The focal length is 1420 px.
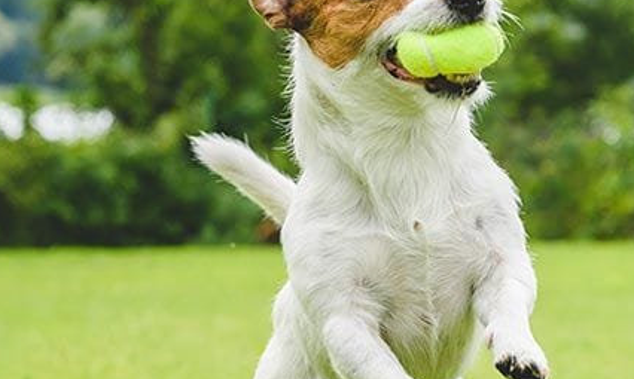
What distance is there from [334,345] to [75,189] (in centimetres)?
2046

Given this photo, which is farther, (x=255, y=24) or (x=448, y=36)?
(x=255, y=24)

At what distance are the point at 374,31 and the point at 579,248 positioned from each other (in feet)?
56.8

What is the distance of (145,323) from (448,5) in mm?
9467

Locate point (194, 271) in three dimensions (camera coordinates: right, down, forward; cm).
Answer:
(-157, 105, 1834)

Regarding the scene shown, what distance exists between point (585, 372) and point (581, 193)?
52.4ft

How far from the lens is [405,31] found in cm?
375

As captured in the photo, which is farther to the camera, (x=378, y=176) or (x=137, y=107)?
(x=137, y=107)

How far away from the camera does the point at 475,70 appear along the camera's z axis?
3700 mm

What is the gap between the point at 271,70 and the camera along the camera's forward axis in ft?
86.6

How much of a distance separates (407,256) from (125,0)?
82.3 ft

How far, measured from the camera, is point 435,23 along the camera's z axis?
12.2ft

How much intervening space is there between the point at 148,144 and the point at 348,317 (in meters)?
20.5

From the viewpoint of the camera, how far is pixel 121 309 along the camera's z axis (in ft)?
46.1

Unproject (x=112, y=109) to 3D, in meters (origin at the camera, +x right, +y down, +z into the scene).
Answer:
(-3.89, -1.53, 27.48)

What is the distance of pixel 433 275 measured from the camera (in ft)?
12.6

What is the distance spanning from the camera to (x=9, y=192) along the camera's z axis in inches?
930

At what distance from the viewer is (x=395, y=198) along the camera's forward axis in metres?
3.85

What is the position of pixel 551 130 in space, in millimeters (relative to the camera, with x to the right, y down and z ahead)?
(4336, -1107, 26137)

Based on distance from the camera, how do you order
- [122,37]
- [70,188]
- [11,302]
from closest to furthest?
[11,302] < [70,188] < [122,37]

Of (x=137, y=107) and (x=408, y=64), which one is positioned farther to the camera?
(x=137, y=107)

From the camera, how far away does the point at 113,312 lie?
13.8 metres

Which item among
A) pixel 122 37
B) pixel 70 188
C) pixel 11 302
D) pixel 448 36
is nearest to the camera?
pixel 448 36
